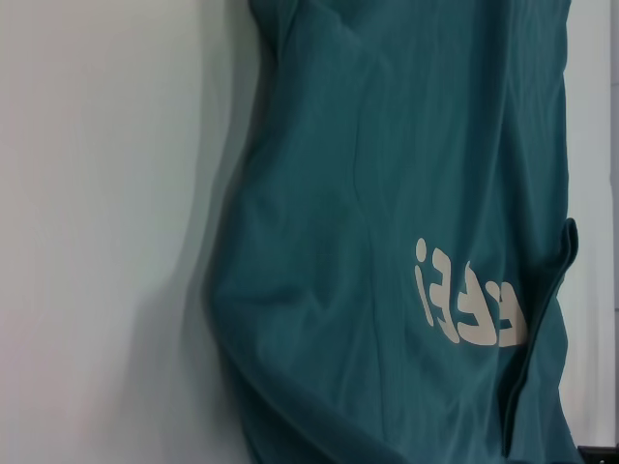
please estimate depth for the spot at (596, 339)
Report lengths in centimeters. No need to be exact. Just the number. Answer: 75
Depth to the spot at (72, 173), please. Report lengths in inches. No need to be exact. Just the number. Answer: 6
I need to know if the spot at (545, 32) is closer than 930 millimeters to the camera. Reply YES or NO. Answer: YES.
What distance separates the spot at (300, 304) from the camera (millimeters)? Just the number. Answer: 216
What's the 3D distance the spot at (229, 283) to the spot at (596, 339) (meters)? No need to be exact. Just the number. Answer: 0.69
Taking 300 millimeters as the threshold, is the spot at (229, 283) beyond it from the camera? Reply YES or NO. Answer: NO.
